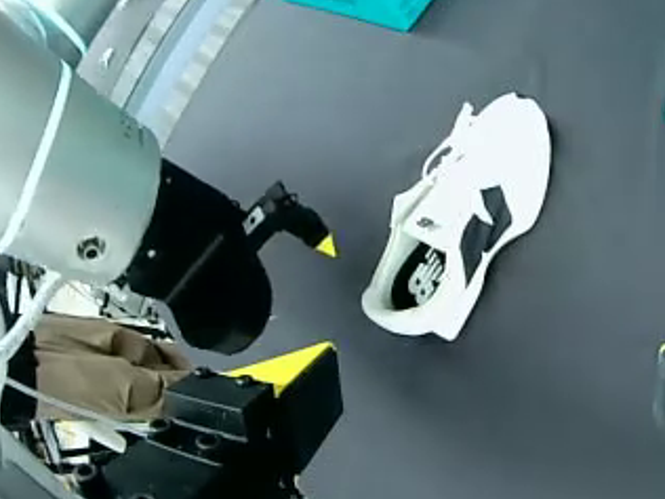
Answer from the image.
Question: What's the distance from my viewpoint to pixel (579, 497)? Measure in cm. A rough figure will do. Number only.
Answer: 37

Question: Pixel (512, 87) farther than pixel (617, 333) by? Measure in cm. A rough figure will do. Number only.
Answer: 11

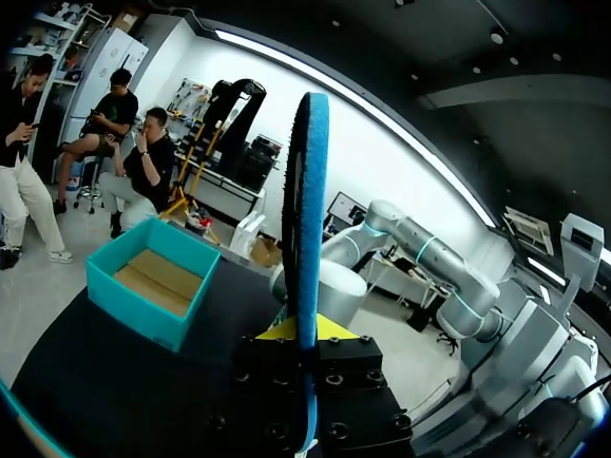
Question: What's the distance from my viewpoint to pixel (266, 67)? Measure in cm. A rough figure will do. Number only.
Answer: 260

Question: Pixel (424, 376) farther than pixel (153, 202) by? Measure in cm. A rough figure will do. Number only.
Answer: 61

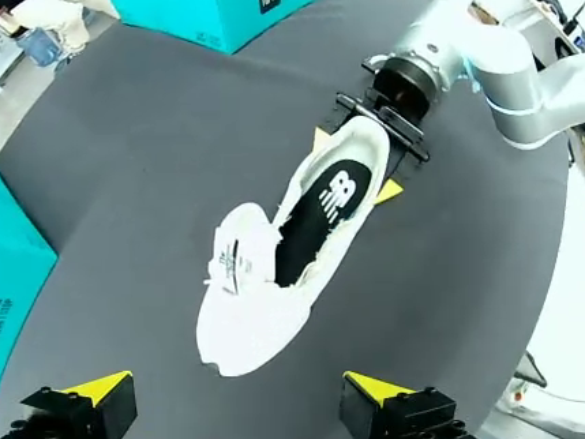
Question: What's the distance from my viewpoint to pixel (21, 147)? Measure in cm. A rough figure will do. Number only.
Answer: 34

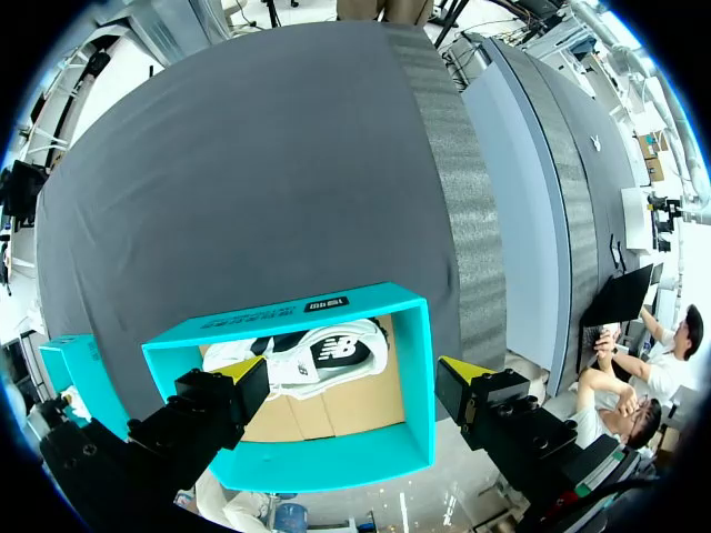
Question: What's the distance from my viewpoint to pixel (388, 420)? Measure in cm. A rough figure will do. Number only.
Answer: 39

